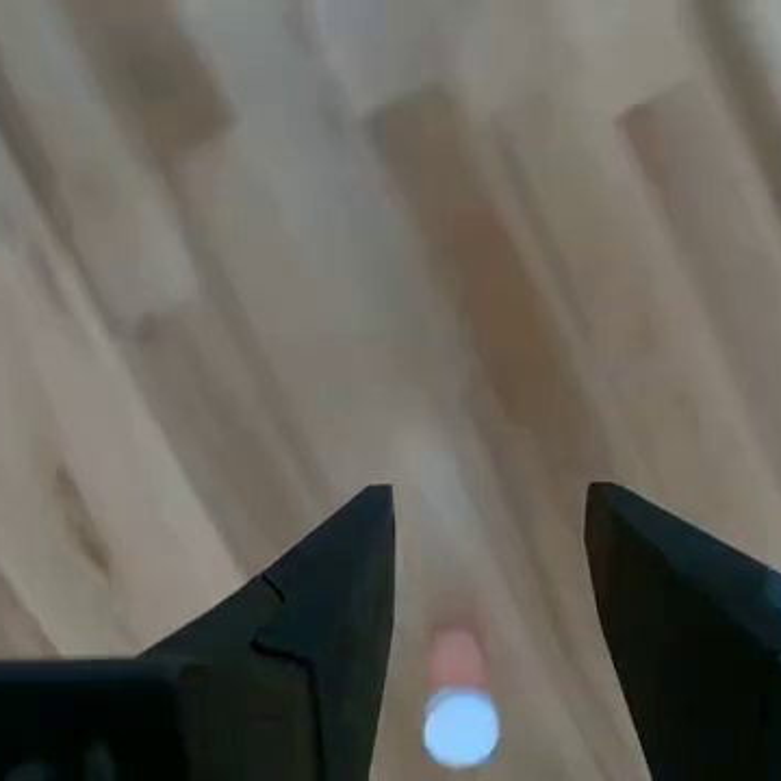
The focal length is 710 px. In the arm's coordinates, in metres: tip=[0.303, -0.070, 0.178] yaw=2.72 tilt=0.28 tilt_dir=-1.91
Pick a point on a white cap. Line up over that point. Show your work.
White cap: at (467, 745)
Where the gripper would land: (470, 401)
Error right in the picture ≈ -0.001 m
Error up in the picture ≈ -0.119 m
Picture right, in the arm's axes = (cos(yaw), sin(yaw)) = (cos(2.72), sin(2.72)) = (-0.912, 0.409)
Picture up, in the arm's axes = (-sin(yaw), cos(yaw)) = (-0.409, -0.912)
Move = error right × picture right + error up × picture up = -0.001 × (-0.912, 0.409) + (-0.119) × (-0.409, -0.912) = (0.050, 0.108) m
New position = tip + move = (0.303, -0.070) + (0.050, 0.108) = (0.353, 0.038) m
Distance to move = √(0.050² + 0.108²) = 0.119 m
Lined up already (within 0.02 m)? 0.119 ≥ 0.02, so no
